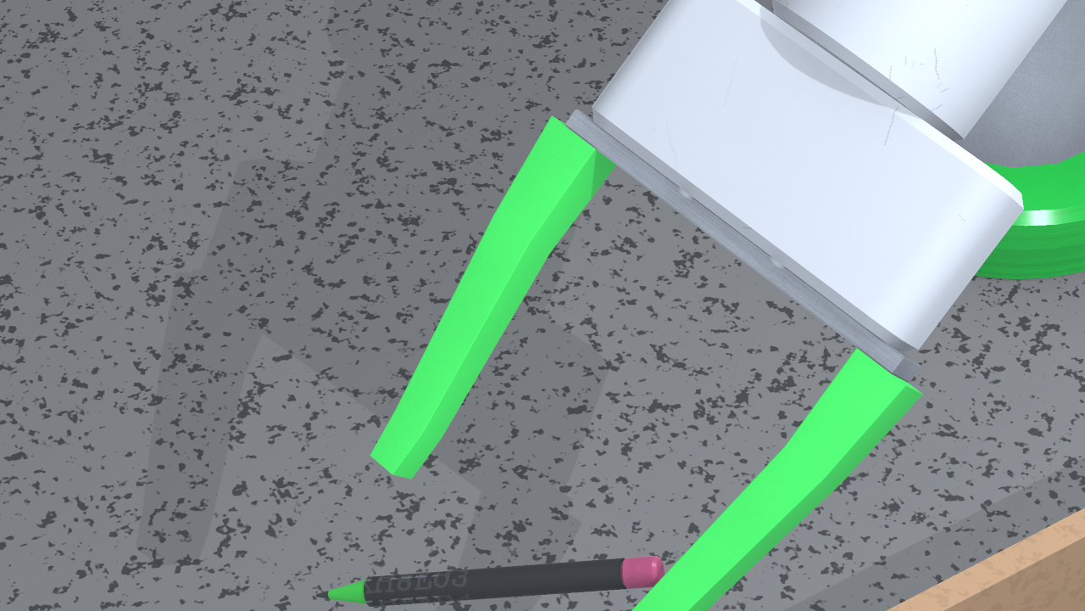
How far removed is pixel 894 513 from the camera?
0.947m

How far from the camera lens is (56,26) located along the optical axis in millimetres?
1154

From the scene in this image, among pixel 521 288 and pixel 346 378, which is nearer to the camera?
pixel 521 288

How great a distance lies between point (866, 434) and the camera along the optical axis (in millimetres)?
730

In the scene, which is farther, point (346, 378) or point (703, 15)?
point (346, 378)

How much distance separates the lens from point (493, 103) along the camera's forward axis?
1.115m

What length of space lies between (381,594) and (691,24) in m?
0.186

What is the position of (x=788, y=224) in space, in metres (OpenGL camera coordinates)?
(0.067, 0.022, -0.736)

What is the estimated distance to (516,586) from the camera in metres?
0.763

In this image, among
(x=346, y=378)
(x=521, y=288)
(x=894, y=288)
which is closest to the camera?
(x=894, y=288)

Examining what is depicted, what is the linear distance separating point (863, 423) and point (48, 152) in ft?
1.551

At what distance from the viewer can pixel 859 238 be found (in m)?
0.728

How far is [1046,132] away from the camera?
1021 millimetres

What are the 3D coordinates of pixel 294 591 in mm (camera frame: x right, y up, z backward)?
(-85, -98, -921)

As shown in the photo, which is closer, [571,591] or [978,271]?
[571,591]

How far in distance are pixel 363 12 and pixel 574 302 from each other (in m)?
0.203

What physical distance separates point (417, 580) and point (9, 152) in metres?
0.391

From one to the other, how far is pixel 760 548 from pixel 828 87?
127 millimetres

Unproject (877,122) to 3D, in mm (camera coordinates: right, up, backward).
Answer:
(91, 49, -732)

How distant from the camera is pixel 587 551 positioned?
0.935 m

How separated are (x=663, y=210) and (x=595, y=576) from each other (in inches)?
13.10

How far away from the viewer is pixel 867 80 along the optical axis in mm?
736

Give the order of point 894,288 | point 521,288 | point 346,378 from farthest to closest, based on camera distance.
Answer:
point 346,378, point 521,288, point 894,288
